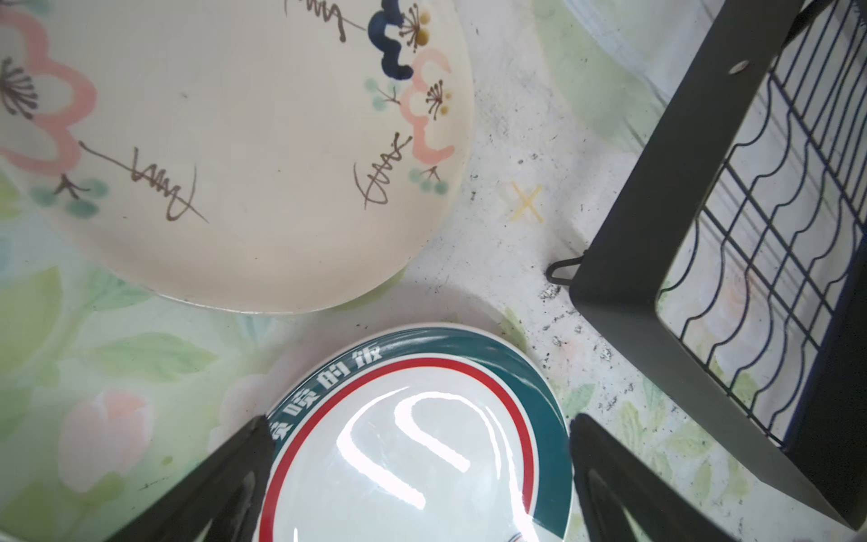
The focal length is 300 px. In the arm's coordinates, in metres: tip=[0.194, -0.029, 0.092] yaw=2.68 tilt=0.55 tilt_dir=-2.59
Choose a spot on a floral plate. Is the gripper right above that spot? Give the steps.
Floral plate: pixel (235, 141)
Where the gripper would land: (379, 364)
Offset right in the image: about -0.069 m
Offset up in the image: about 0.107 m
Image right, in the arm's axes = (cos(yaw), sin(yaw)) = (cos(2.68), sin(2.68)) = (-0.895, 0.445)
Image up, in the arm's axes = (-sin(yaw), cos(yaw)) = (-0.445, -0.895)
Move = offset right * image right + offset up * image up = -0.069 * (-0.895, 0.445) + 0.107 * (-0.445, -0.895) = (0.014, -0.126) m
New position = tip + move = (0.194, -0.029) + (0.014, -0.126) = (0.208, -0.155) m
Length of the move = sqrt(0.014^2 + (-0.126)^2) = 0.127 m
Lined up (within 0.02 m)? 0.127 >= 0.02, so no
